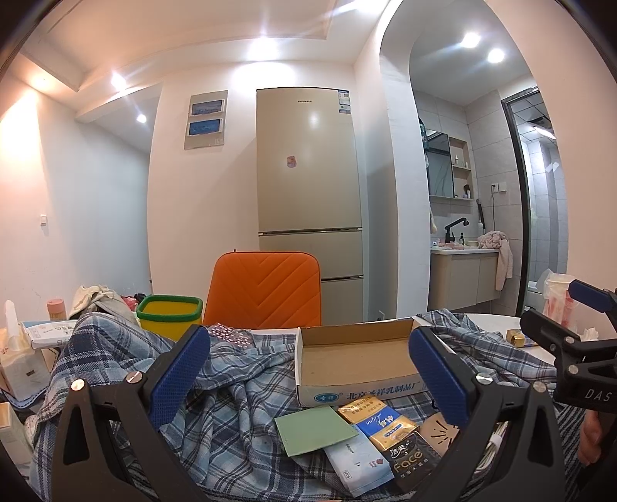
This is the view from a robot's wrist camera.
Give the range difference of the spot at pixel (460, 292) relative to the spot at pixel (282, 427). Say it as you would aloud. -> one hundred seventeen centimetres
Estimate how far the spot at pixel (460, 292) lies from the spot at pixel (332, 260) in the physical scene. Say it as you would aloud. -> ninety-eight centimetres
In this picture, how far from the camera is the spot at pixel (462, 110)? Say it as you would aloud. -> one hundred seventy-one centimetres
